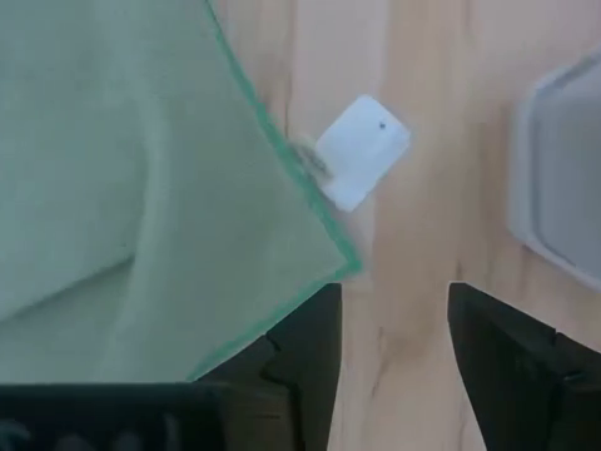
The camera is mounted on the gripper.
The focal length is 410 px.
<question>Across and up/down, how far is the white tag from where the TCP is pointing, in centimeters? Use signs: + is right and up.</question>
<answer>[-0.7, 2.6]</answer>
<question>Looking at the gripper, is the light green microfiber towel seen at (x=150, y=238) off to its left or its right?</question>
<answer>left</answer>
